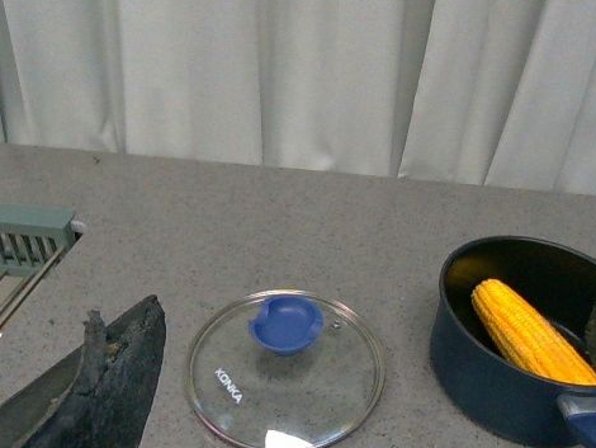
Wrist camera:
Figure out the distance from the fingertips to the pot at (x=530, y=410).
A: 95 mm B: 173 mm C: 313 mm
Answer: C
From the fingertips, how far forward (along the gripper axis) is the corn?
A: 219 mm B: 415 mm C: 787 mm D: 116 mm
Answer: A
For alignment with the corn, how should the TCP move across and up or down in its own frame?
A: 150 mm left, 209 mm up B: 150 mm right, 209 mm up C: 150 mm right, 209 mm down D: 150 mm left, 209 mm down
Answer: C
